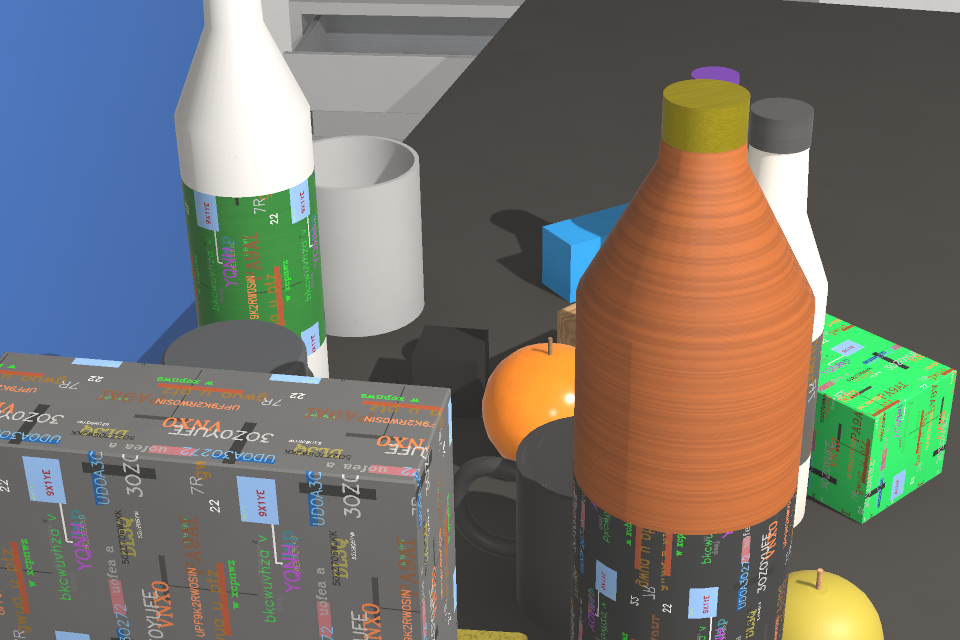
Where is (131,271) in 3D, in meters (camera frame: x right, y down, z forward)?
(-0.364, -0.051, 1.626)

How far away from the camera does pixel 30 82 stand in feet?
4.58

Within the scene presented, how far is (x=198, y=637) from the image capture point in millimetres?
557

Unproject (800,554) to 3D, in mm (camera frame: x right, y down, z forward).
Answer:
(168, 123, 817)

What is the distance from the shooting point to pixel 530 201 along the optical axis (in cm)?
121.3

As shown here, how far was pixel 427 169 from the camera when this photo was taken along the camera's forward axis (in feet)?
4.17

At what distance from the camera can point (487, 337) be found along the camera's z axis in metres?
0.95

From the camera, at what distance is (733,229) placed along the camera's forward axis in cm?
54.0

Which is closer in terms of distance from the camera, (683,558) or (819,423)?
(683,558)

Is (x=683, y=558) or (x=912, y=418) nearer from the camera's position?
(x=683, y=558)

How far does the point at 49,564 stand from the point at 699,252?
25.4cm

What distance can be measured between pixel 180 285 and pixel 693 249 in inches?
50.00

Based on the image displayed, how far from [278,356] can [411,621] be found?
239mm

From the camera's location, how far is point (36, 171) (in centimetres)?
142.5

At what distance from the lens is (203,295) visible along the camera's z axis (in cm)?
90.6

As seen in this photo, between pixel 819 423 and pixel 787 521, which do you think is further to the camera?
pixel 819 423

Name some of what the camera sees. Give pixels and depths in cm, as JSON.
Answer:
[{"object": "bottle", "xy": [689, 394], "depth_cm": 54.8}, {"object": "mug", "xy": [369, 234], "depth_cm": 99.4}]

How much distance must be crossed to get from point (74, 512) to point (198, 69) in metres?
0.37
